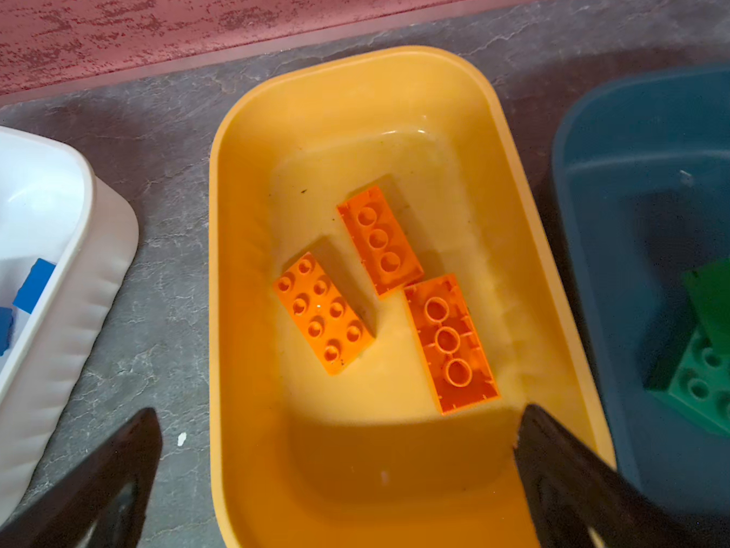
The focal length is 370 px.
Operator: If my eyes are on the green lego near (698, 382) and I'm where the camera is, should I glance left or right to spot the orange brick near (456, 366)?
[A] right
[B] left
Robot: B
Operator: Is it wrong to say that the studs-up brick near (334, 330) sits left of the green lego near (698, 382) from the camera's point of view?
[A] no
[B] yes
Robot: A
